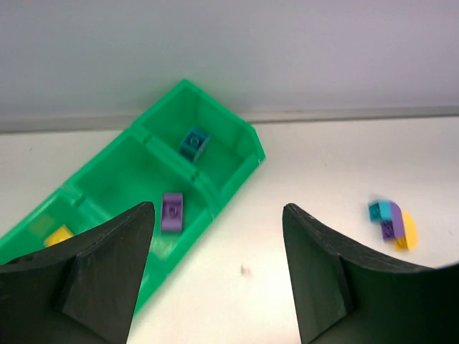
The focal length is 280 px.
- Camera directions only: what left/right, up/down and forward/back move takes the green tray at pixel 140,166 to the purple lego at pixel 173,201? [cm]
- right: 5.9 centimetres, down: 5.3 centimetres and back: 3.1 centimetres
- Is the width of the purple lego at pixel 173,201 larger than 7 centimetres? Write 1 for yes and 0 for no.
- 0
- Relative to the purple brick at pixel 397,221, is the green tray at pixel 140,166 on the left or the right in the image?
- left
- With the green tray at pixel 140,166 as the fixed target, is the purple brick at pixel 397,221 moved down or up in the image?
- up
